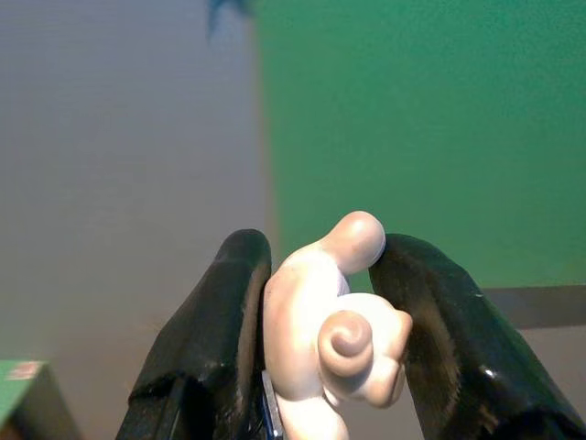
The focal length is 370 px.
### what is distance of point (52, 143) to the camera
About 30.2 cm

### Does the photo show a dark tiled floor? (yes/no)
No

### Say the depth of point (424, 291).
About 7.2 cm

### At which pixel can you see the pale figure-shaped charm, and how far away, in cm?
(333, 330), 6.7 cm

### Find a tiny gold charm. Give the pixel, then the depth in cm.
Not visible

